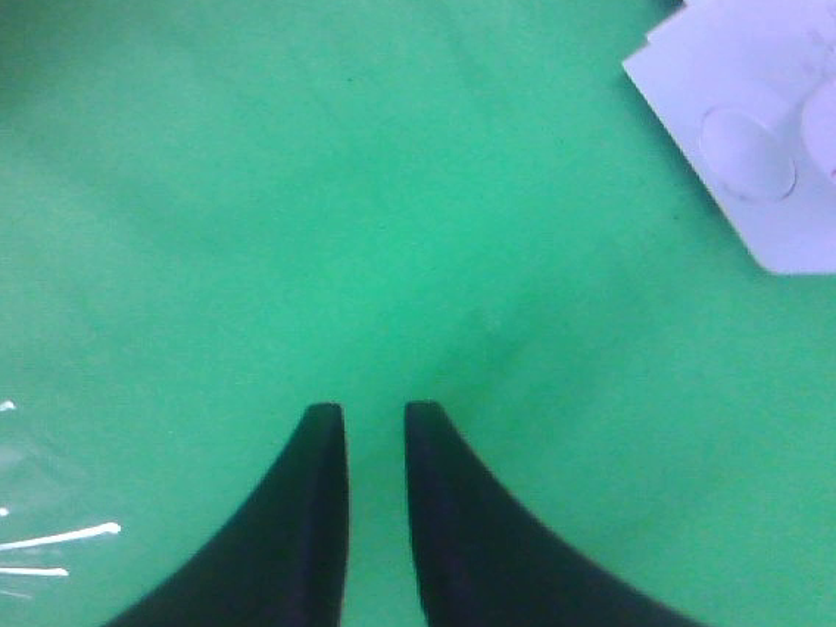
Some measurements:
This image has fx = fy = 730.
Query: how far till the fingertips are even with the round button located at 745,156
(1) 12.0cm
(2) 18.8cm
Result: 1
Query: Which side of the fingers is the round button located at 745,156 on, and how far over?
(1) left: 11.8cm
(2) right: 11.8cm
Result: 2
